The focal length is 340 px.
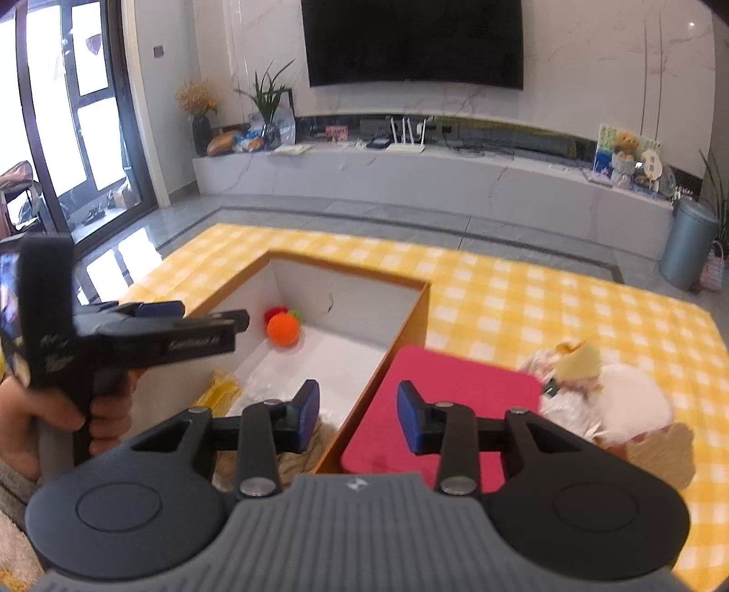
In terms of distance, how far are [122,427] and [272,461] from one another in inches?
7.50

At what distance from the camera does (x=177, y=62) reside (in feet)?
6.167

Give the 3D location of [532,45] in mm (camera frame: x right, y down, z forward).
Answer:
(865, -1316, 1153)

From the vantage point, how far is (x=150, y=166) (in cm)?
216.2

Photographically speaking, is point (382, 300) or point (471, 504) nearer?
point (471, 504)

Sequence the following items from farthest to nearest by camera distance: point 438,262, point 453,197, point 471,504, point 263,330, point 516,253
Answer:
point 453,197, point 516,253, point 438,262, point 263,330, point 471,504

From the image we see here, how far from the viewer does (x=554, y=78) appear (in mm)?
1213

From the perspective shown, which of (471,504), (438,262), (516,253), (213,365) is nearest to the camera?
(471,504)

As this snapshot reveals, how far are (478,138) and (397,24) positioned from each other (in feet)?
2.538

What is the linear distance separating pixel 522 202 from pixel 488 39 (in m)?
0.855

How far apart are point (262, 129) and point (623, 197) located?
2208mm

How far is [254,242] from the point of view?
2.288 ft

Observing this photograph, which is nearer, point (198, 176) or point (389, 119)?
point (389, 119)

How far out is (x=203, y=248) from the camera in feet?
2.314

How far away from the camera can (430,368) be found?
0.250 meters

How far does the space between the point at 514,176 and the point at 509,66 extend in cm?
57.5

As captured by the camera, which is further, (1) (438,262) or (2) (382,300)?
(1) (438,262)

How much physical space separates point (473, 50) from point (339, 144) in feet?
3.198

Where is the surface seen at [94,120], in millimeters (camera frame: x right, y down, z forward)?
(-2542, -1808, 2141)

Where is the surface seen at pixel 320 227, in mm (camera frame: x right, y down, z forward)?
(-192, -413, 1687)

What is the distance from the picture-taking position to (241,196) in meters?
2.222

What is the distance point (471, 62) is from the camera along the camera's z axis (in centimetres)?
128.9

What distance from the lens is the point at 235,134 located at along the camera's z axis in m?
2.100
